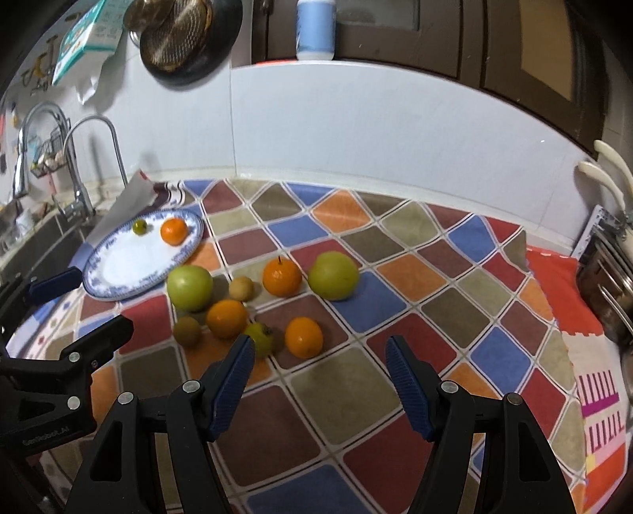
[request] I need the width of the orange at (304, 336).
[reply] 0.032 m
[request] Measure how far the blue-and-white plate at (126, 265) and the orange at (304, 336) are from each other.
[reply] 0.292 m
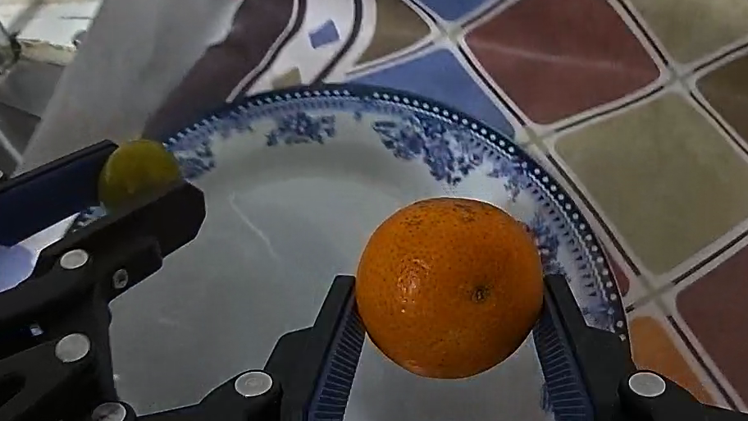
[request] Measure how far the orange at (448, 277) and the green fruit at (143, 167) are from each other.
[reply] 0.102 m
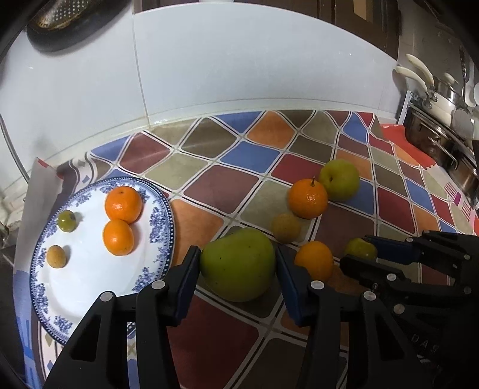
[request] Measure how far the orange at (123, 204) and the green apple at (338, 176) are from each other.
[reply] 0.221 m
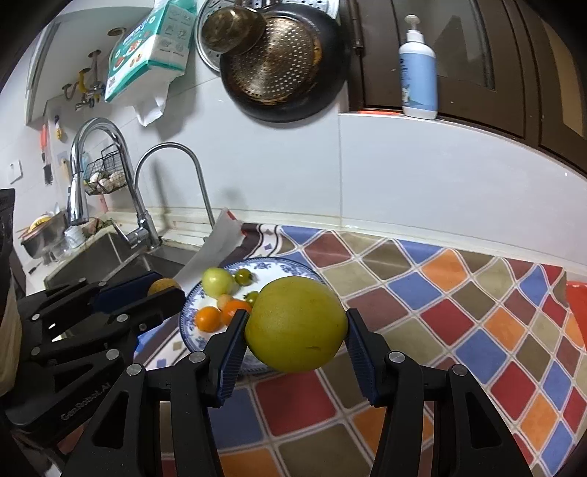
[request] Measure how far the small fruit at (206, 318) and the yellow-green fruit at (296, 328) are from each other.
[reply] 0.223 m
